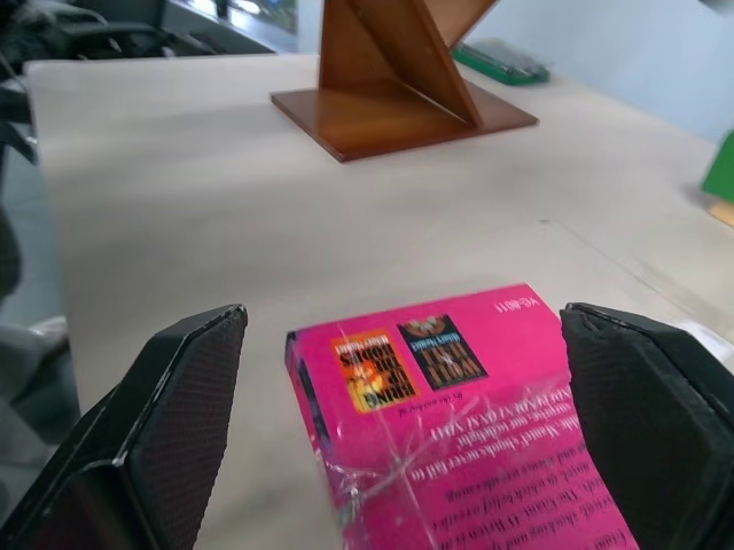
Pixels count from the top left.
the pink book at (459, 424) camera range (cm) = 18.0
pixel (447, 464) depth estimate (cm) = 16.7
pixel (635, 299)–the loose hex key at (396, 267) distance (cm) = Can't see any loose hex key
